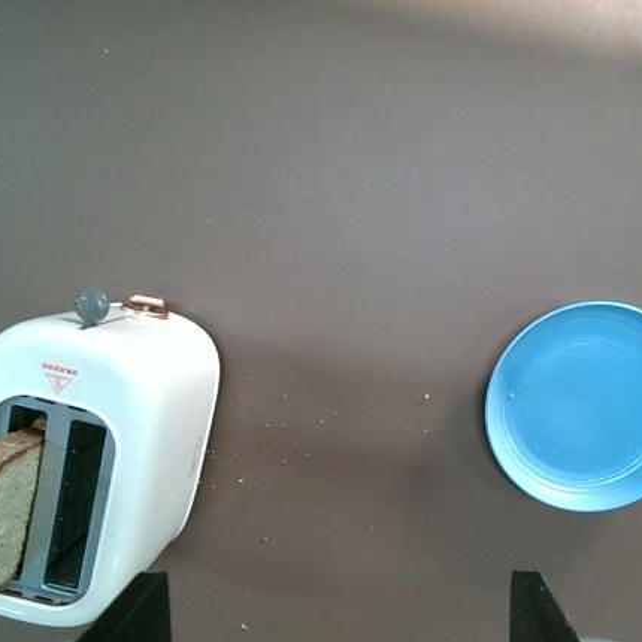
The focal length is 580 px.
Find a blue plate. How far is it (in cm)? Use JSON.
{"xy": [596, 408], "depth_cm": 54.9}
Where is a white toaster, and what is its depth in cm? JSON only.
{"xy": [121, 433], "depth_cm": 38.8}
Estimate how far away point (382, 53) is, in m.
0.51
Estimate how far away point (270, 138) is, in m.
0.52
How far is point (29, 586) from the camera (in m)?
0.41
